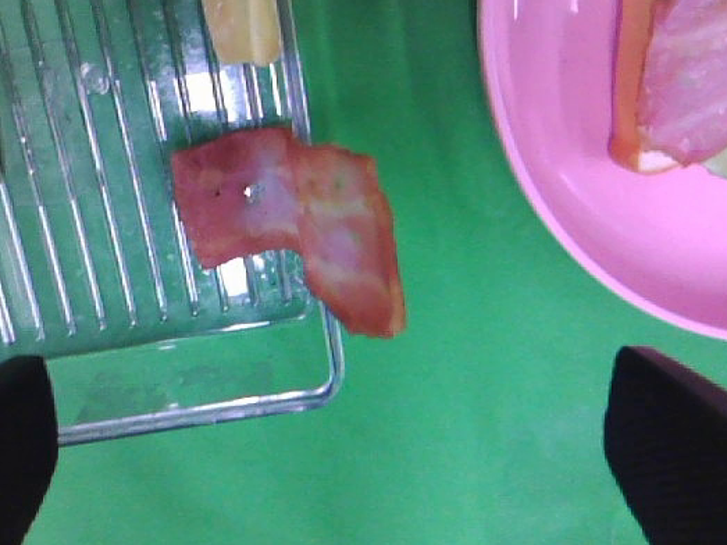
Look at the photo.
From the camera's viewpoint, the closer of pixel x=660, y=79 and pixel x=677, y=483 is pixel x=677, y=483.
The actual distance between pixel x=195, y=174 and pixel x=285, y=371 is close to 0.08 m.
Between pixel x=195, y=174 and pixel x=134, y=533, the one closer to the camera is pixel x=195, y=174.
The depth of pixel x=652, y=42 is 0.20 m.
